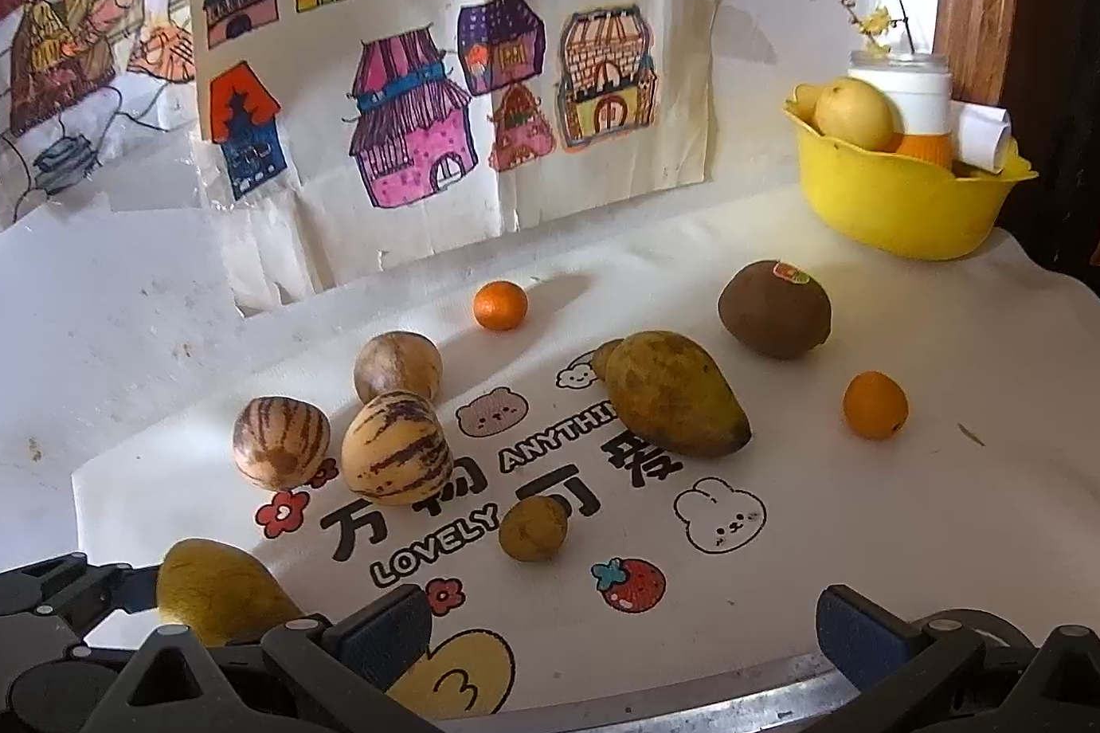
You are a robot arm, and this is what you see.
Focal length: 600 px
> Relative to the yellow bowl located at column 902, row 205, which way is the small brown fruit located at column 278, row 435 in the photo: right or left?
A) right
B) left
B) left
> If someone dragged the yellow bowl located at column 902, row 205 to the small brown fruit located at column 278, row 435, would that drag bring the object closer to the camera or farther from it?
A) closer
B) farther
A) closer
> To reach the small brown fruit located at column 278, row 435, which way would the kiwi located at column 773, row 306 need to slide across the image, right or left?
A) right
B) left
B) left
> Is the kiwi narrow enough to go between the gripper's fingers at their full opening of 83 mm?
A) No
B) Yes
B) Yes
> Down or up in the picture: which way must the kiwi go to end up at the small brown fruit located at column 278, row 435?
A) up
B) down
B) down
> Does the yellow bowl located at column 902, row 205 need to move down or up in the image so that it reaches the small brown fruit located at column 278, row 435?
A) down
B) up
A) down
